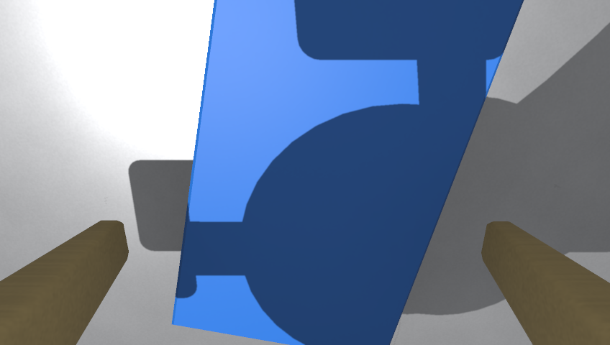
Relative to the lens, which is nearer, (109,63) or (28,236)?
(109,63)

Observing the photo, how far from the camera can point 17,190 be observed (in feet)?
0.438

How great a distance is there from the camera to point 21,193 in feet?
0.440

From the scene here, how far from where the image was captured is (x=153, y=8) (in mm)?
113

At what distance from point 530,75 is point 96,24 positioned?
4.88 inches

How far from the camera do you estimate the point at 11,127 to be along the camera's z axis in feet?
0.413

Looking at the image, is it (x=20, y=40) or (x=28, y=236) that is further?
(x=28, y=236)

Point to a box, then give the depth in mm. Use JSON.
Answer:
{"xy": [328, 160], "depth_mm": 103}

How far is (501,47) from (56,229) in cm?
14.4

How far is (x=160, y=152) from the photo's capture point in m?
0.129

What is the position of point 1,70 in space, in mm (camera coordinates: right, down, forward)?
(-88, -30, 119)

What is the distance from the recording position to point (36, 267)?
0.280ft

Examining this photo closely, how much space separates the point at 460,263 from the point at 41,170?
5.59 inches

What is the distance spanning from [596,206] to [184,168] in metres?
0.135

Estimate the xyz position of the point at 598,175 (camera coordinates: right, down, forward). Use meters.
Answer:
(0.093, 0.001, 0.131)

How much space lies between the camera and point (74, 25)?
0.377 ft

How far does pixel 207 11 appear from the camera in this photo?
11.3 cm
